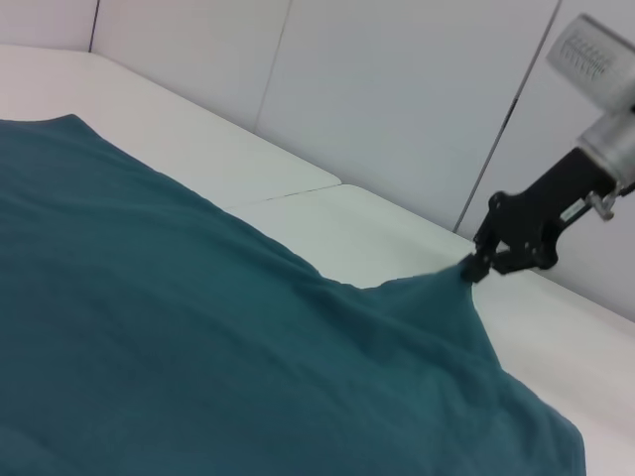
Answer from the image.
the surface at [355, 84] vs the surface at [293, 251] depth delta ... 274 millimetres
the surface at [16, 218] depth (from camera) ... 489 millimetres
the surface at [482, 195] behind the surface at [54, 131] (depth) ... 135 millimetres
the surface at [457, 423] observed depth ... 429 millimetres
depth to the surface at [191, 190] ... 650 millimetres
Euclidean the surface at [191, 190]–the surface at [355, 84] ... 351 millimetres
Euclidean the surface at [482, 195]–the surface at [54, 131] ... 543 millimetres
